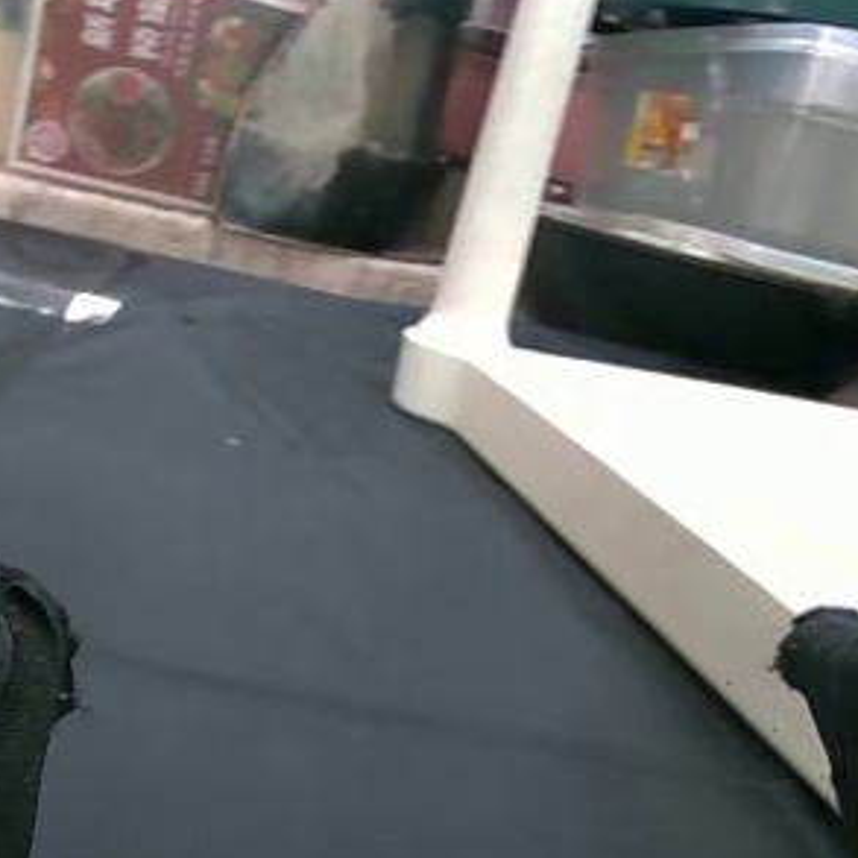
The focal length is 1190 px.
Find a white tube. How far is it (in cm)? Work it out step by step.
Pixel: (510, 168)
Edge pixels: (505, 53), (575, 72)
Span in pixels = √((575 − 505)² + (72 − 53)²) = 73 px
True span ≈ 3.3 cm
Depth = focal length × true span / span in pixels = 1190 × 3.3 / 73 = 53.8 cm
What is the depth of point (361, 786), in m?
0.257
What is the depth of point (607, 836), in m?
0.262
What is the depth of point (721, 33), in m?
0.816
